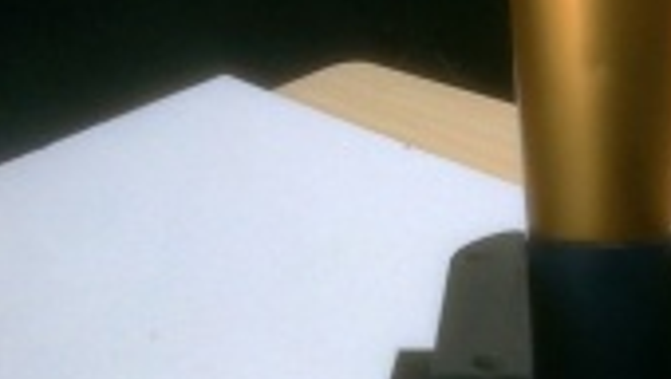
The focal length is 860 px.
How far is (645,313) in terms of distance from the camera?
0.08 m

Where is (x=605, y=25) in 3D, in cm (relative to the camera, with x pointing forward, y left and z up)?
(7.5, -2.4, 1.5)

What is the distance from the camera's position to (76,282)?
0.40m

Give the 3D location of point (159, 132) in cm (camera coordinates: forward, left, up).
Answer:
(53.4, 9.8, 3.2)

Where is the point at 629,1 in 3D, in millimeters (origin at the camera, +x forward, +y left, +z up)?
(74, -26, 17)

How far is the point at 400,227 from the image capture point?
38.5cm

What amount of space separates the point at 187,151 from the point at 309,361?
0.22 meters

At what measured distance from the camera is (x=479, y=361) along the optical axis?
0.07 metres

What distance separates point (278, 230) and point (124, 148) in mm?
158

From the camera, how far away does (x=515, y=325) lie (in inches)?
2.77

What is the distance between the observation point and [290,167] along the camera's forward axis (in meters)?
0.46

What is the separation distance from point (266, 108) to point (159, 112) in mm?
72

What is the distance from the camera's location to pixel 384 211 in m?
0.40

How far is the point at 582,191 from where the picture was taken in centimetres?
7.8

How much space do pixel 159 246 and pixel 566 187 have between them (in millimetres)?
352

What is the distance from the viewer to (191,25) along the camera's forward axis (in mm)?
870
